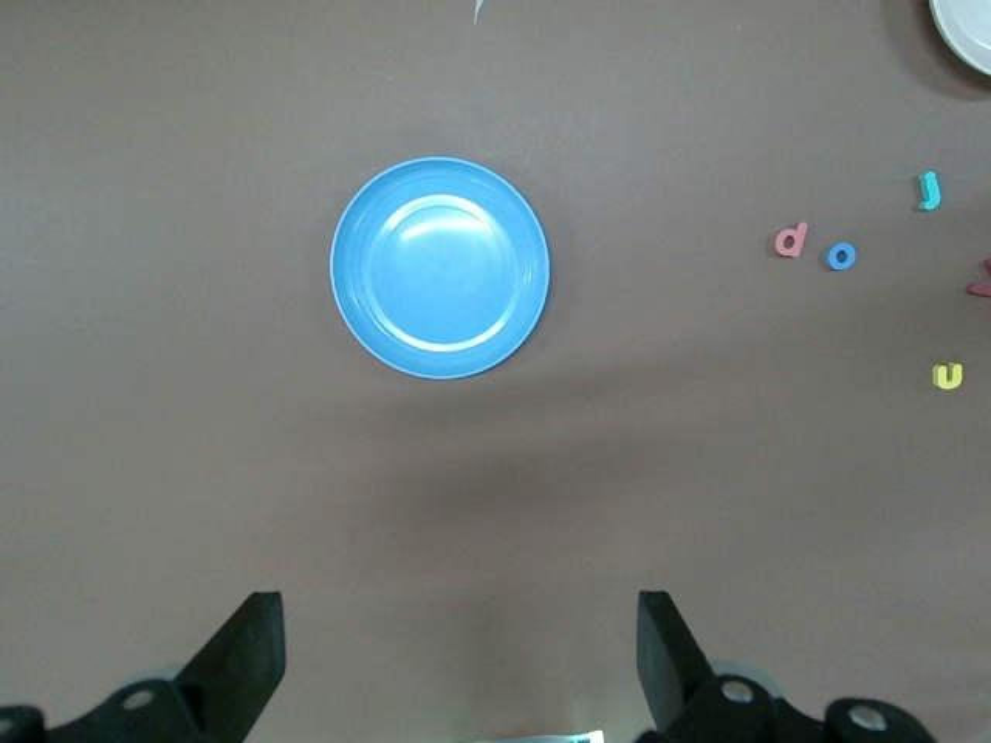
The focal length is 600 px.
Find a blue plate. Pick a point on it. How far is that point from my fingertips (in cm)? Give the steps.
Where the fingertips would meet: at (462, 605), depth ≈ 16.4 cm
Blue plate: at (438, 251), depth ≈ 55.6 cm
Forward = object depth - fingertip depth = 55.6 - 16.4 = 39.2 cm
Right of the fingertips ≈ -4.6 cm
Down from the fingertips ≈ -18.0 cm
Distance = sqrt(forward^2 + right^2 + down^2) = sqrt(39.2^2 + (-4.6)^2 + (-18.0)^2) = 43.4 cm
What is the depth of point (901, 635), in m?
0.636
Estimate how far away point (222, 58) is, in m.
0.526
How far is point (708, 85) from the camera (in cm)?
52.7
